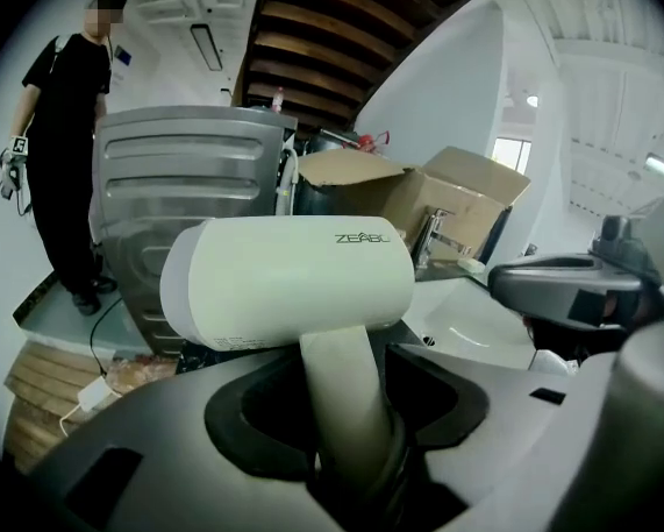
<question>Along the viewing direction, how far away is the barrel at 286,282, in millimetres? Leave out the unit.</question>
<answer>85</answer>
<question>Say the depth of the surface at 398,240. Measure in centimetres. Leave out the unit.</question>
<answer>10.3</answer>
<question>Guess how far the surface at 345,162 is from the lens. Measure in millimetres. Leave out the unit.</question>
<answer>449</answer>
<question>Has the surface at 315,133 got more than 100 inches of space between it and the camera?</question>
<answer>no</answer>
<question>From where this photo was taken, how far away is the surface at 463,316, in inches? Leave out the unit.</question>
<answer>18.1</answer>
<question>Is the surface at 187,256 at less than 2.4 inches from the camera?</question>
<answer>no</answer>
